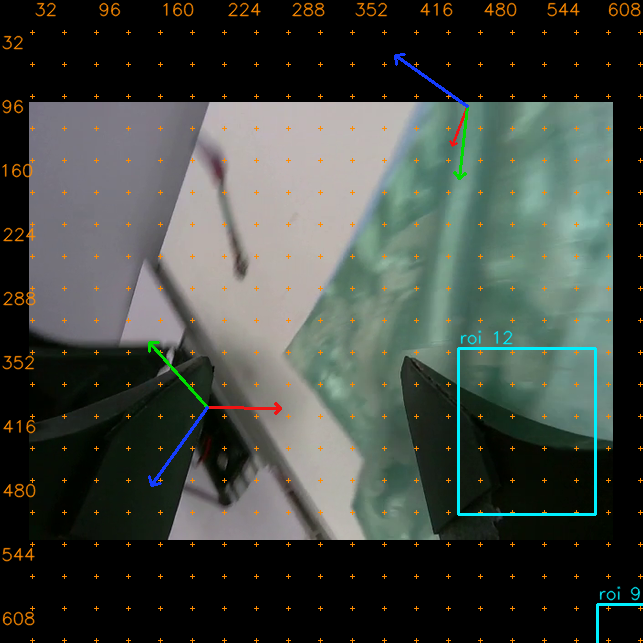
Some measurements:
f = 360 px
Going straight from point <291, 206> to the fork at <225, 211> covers 12.6 cm.
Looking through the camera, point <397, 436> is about 29.1 cm away.
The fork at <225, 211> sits 46.0 cm from the camera.
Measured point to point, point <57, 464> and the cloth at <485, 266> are 24.8 cm apart.
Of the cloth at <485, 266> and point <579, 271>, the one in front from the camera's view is point <579, 271>.
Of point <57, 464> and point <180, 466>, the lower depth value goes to point <57, 464>.
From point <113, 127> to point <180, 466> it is 53.8 cm.
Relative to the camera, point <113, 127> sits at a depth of 48.2 cm.
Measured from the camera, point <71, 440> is 6.7 cm away.
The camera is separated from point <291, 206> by 37.7 cm.
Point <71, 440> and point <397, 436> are 25.8 cm apart.
